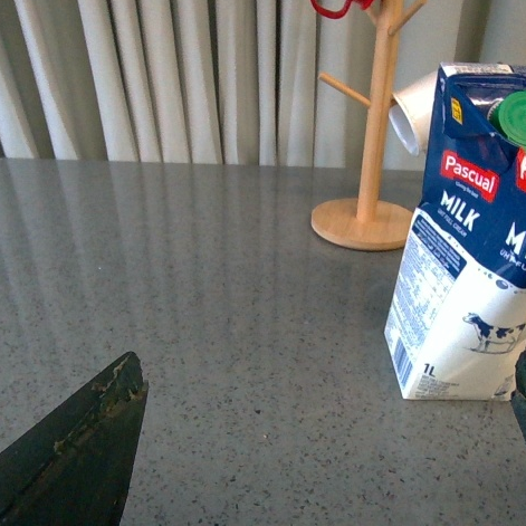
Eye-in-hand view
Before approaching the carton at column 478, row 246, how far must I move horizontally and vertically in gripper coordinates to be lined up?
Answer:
Shift 9.8 cm to the right and 4.2 cm down.
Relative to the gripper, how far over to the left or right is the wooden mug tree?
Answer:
8.8 cm to the right.
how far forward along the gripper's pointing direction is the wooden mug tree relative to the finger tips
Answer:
39.1 cm ahead.
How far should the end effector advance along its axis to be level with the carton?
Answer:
13.6 cm more.
